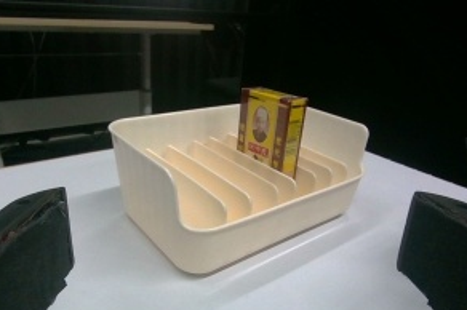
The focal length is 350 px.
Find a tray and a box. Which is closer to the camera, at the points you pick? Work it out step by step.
Tray: at (224, 240), depth ≈ 26.0 cm
Box: at (272, 127), depth ≈ 30.3 cm
Comparison: 26.0 < 30.3
Closer: tray
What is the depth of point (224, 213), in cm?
25.6
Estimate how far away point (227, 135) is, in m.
0.398
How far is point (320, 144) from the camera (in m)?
0.394
